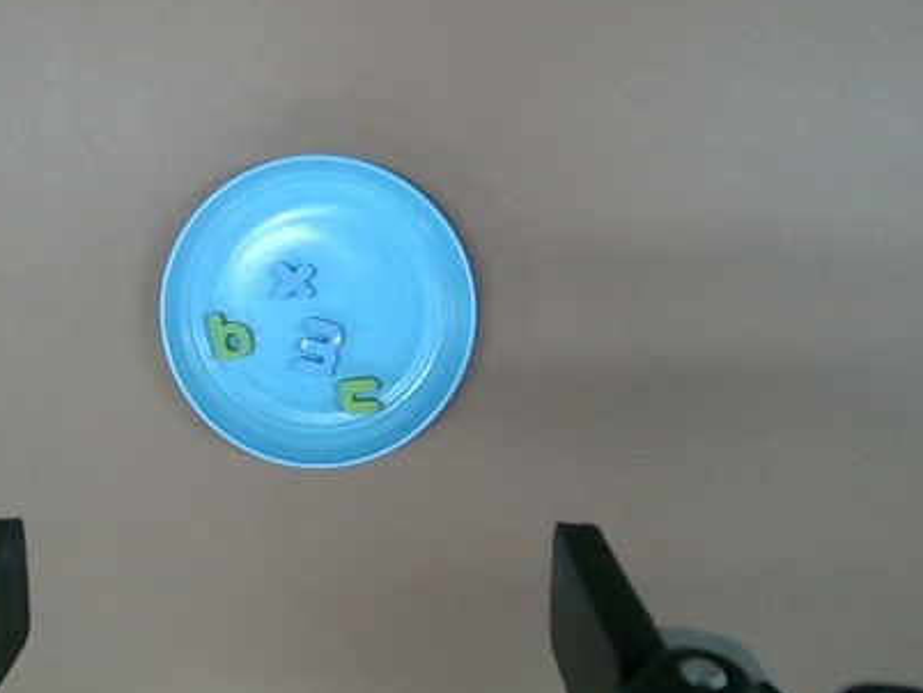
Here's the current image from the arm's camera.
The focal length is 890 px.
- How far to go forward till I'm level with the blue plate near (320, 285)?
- Approximately 42.0 cm.
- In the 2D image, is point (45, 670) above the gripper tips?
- No.
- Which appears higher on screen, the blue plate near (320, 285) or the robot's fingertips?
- The blue plate near (320, 285).
